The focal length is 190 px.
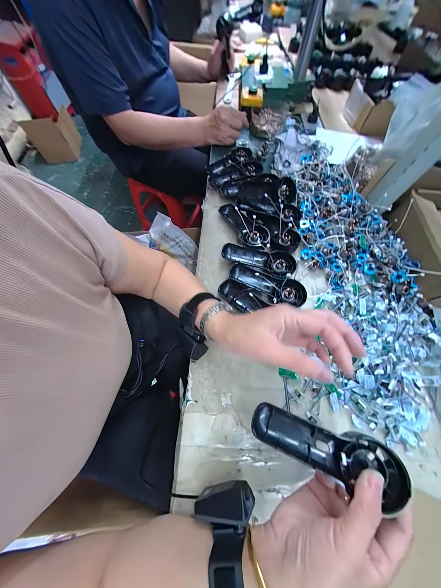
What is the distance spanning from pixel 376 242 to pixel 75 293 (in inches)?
21.14

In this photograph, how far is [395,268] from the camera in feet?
1.230

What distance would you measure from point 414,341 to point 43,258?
0.537 metres

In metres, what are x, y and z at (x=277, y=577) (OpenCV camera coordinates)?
(0.051, 0.256, 0.169)

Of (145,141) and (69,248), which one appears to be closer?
(69,248)

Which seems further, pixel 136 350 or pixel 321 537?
pixel 136 350

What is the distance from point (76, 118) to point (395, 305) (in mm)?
2798

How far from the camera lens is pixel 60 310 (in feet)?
0.555

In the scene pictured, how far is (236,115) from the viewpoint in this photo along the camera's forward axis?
0.543 meters

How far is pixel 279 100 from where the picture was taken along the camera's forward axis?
2.130ft

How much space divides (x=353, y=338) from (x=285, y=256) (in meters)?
0.221

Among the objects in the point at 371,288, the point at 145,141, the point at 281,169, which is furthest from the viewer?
the point at 145,141

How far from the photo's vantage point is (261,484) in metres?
0.268

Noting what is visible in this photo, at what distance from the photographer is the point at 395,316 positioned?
33.6cm

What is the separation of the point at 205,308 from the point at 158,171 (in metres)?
0.797

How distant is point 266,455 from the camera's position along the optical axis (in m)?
0.279

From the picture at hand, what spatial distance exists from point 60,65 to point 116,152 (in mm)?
224

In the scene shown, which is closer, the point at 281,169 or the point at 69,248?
the point at 69,248

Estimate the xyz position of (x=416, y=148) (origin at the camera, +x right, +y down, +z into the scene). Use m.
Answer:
(0.366, -0.272, 0.350)

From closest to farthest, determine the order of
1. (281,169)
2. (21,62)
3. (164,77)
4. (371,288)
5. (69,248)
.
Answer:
(69,248), (371,288), (281,169), (164,77), (21,62)

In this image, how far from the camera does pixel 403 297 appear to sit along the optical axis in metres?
0.351

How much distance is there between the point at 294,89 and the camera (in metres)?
0.660

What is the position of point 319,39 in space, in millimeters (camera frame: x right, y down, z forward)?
(411, -1059, 780)
